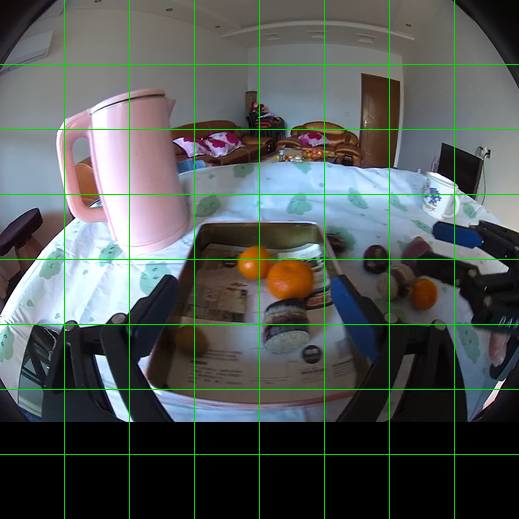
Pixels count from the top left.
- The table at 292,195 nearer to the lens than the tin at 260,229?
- no
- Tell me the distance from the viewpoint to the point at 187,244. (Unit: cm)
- Along the camera's viewing axis, the point at 187,244 is 28.4 cm out.
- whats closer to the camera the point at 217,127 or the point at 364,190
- Weighing the point at 217,127 against the point at 364,190 for camera distance, the nearer is the point at 364,190.
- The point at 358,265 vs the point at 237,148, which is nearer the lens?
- Out of the point at 358,265 and the point at 237,148, closest to the camera is the point at 358,265.
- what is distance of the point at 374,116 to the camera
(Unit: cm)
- From where the picture was taken, the point at 374,116 is about 315.7 cm away.
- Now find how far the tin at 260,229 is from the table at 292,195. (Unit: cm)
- The distance from the table at 292,195 to the tin at 260,229 is 17.5 cm.
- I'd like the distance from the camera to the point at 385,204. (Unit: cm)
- Relative to the camera, the point at 385,204 sits at a depth of 39.1 cm.
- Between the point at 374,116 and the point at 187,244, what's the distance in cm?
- Measured point to point, the point at 374,116 and the point at 187,244 are 449.2 cm apart.
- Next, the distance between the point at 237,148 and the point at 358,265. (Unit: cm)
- Measured point to point, the point at 237,148 and the point at 358,265 are 295.9 cm apart.
